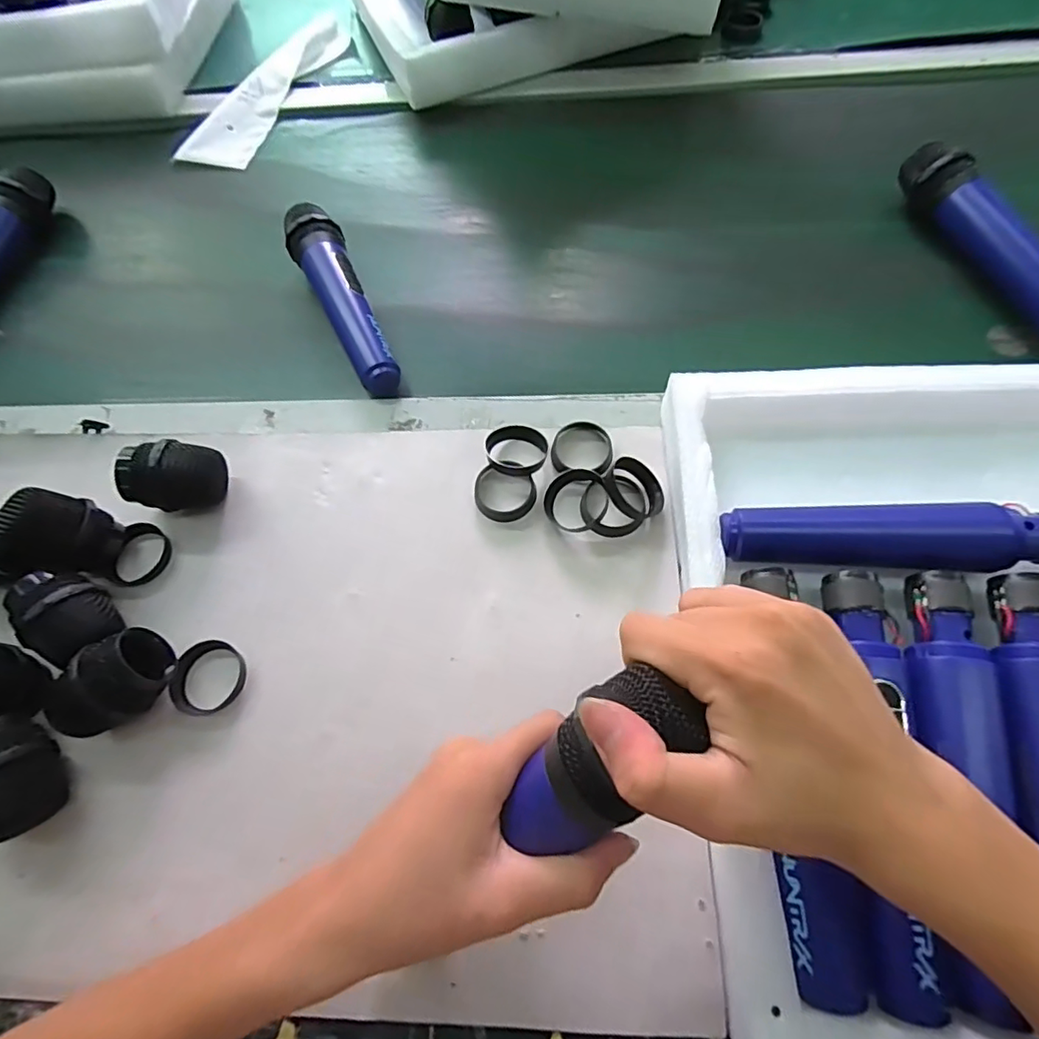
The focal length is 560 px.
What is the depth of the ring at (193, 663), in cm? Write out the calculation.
Edge pixels: (168, 682), (246, 682)
True span across the view ~ 4.9 cm
Apparent span = 246 - 168 = 78 px
Depth = focal length * true span / apparent span = 560 * 4.9 / 78 = 35.2 cm
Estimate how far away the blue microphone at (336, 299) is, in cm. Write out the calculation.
Edge pixels: (296, 204), (393, 397)
True span across the view ~ 17.8 cm
Apparent span = sqrt((393 - 296)**2 + (397 - 204)**2) = 216 px
Depth = focal length * true span / apparent span = 560 * 17.8 / 216 = 46.1 cm
